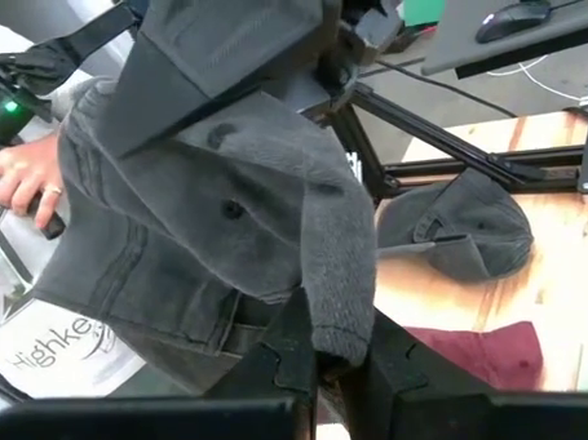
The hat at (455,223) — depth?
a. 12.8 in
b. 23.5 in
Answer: b.
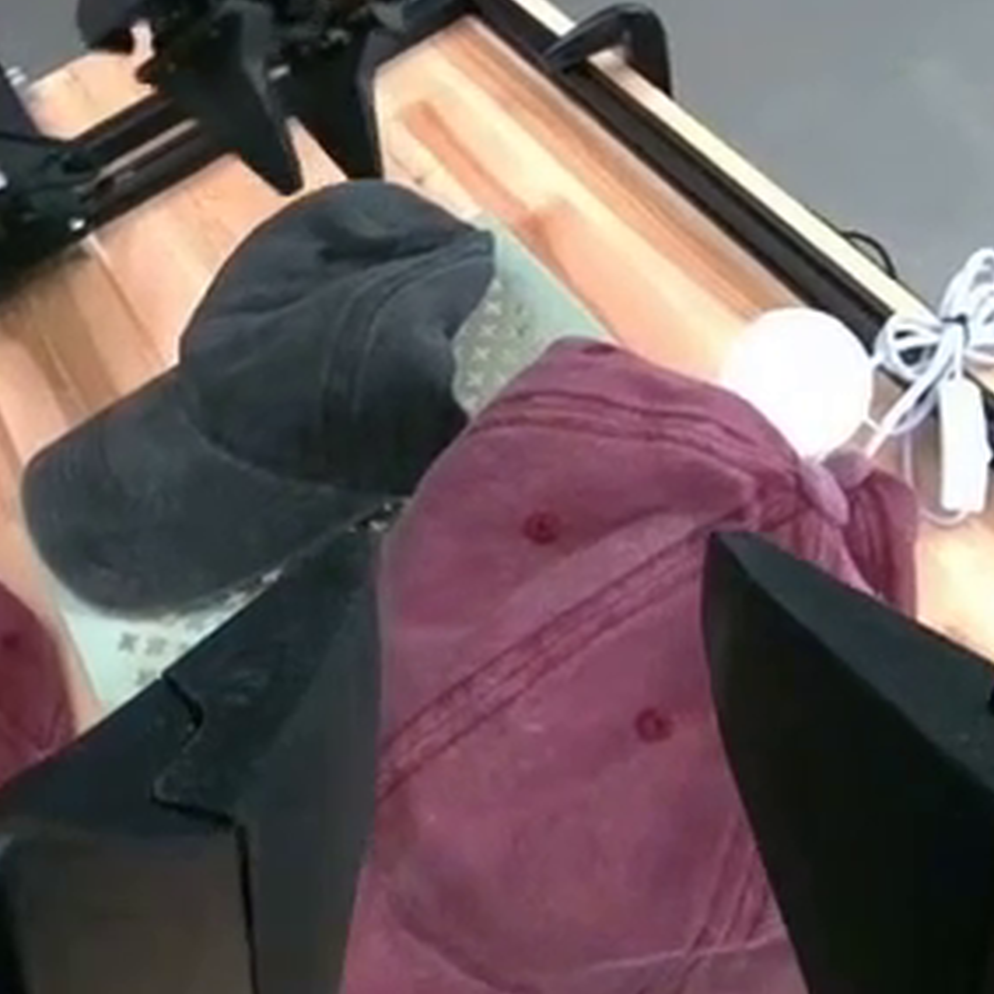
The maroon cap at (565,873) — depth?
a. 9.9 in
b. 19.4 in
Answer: a.
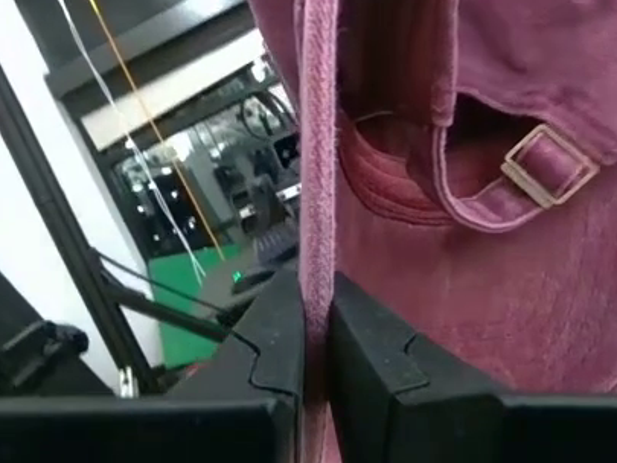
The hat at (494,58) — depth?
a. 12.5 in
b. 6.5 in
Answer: b.
